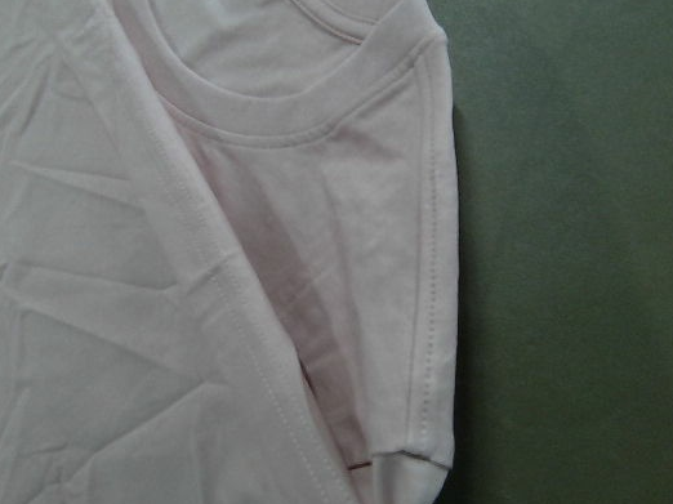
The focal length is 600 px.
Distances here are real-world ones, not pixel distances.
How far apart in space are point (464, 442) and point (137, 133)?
0.565 ft

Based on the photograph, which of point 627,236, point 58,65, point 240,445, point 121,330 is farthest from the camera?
point 58,65

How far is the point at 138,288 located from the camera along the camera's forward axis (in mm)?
241

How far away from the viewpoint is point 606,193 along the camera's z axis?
0.660ft

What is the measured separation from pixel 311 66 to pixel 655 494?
0.192m

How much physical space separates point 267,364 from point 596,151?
0.133 m

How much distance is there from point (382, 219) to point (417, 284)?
1.13 inches

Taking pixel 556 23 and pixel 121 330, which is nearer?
pixel 556 23

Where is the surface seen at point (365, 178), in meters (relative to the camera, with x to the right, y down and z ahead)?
(0.011, -0.027, 0.221)

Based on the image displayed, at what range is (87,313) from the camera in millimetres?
245

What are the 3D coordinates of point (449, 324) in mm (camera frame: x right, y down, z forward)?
(36, 23, 187)

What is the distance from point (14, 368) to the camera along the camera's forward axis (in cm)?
25.0

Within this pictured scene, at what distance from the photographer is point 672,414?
0.609 ft

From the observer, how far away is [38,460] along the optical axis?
0.790ft

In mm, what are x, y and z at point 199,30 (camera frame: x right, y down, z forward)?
(-58, -93, 253)

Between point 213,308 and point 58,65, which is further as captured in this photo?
point 58,65

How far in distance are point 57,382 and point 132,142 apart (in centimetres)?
10.2

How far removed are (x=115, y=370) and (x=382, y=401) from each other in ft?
0.376

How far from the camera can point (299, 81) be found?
23.6cm

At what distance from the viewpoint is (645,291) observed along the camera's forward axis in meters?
0.193

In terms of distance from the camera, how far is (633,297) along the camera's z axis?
0.637ft

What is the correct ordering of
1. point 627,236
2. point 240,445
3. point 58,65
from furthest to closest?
point 58,65, point 240,445, point 627,236

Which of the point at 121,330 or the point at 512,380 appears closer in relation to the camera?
the point at 512,380
